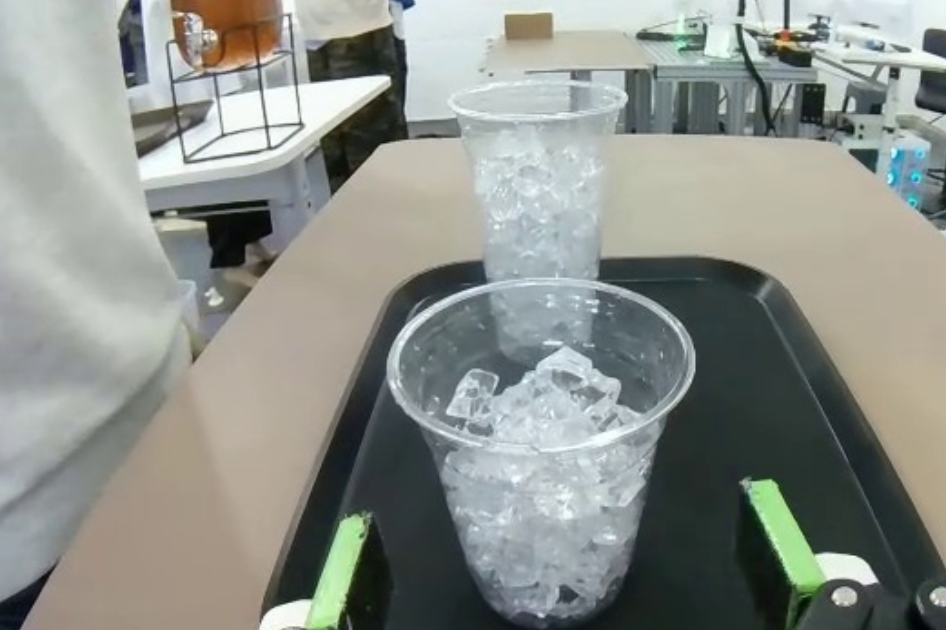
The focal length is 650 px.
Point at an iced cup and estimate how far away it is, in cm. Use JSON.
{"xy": [487, 416], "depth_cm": 22.2}
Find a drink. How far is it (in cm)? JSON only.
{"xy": [236, 2], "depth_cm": 68.0}
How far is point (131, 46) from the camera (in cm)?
301.3
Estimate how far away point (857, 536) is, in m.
0.261
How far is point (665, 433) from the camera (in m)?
0.326
